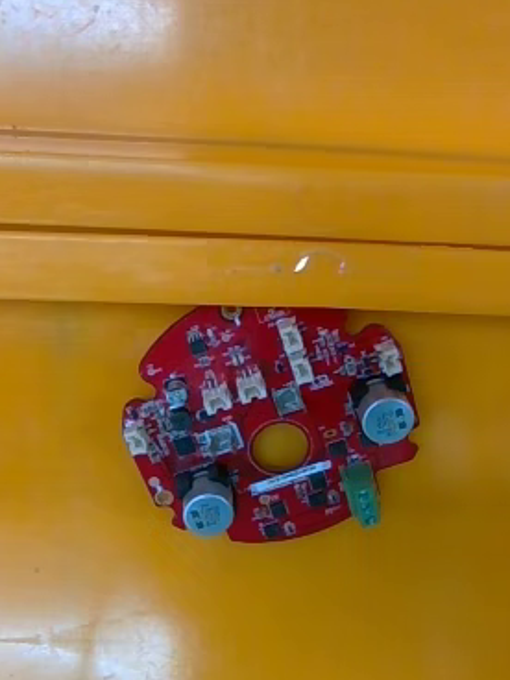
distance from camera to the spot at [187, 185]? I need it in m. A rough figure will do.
0.16 m
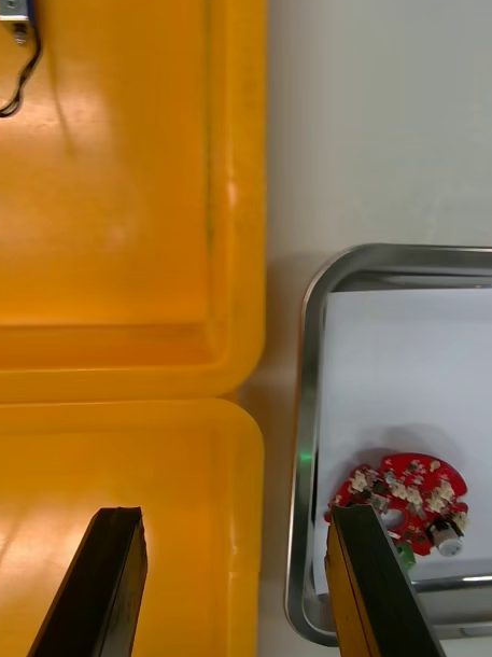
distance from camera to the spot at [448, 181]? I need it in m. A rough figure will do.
0.25 m
